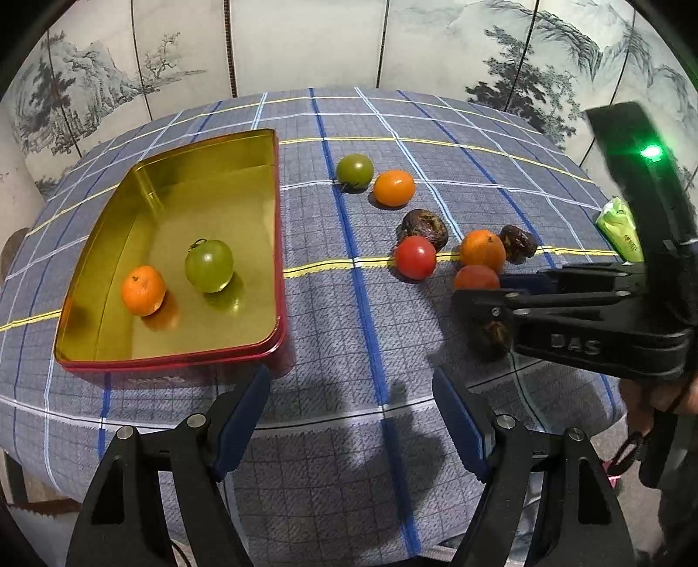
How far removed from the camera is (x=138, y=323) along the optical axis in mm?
162

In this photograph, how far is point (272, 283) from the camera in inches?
7.43

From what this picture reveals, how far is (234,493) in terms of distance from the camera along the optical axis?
0.111 m

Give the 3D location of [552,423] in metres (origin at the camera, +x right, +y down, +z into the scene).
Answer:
(0.150, 0.095, 0.138)

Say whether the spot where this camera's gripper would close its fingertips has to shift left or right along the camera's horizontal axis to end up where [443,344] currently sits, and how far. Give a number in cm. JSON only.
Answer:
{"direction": "right", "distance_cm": 6.4}

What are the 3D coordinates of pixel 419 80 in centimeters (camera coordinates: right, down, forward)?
(24.3, -74.7, 68.6)

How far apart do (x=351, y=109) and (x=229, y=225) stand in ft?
1.090

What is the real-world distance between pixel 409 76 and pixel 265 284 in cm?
93.3

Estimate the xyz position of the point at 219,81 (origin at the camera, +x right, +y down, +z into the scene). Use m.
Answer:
(-0.440, -0.725, 0.610)

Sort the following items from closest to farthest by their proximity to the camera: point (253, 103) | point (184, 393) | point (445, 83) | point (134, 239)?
point (184, 393) → point (134, 239) → point (253, 103) → point (445, 83)

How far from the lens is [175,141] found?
32.4 cm

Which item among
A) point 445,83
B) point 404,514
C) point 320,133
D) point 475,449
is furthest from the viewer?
point 445,83

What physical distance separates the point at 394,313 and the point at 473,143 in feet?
1.200

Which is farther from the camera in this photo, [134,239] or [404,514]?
[134,239]

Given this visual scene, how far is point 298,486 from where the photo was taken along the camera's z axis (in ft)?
0.390

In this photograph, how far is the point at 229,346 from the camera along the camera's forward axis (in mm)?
162

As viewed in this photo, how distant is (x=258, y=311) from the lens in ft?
0.579

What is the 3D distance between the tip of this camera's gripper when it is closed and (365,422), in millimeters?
41

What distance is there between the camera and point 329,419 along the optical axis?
0.141m

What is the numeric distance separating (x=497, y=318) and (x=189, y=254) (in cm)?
19.8

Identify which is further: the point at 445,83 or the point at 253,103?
the point at 445,83

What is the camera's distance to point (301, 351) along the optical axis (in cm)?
16.3

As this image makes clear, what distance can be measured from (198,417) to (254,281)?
0.131 meters

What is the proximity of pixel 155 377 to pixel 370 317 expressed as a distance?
0.144 meters

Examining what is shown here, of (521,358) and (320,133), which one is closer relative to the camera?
(521,358)

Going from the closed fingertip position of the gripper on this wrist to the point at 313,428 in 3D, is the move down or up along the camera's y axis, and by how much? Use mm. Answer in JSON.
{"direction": "down", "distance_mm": 41}

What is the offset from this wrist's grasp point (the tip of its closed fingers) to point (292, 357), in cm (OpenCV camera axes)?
(-3.5, 0.4, 2.9)
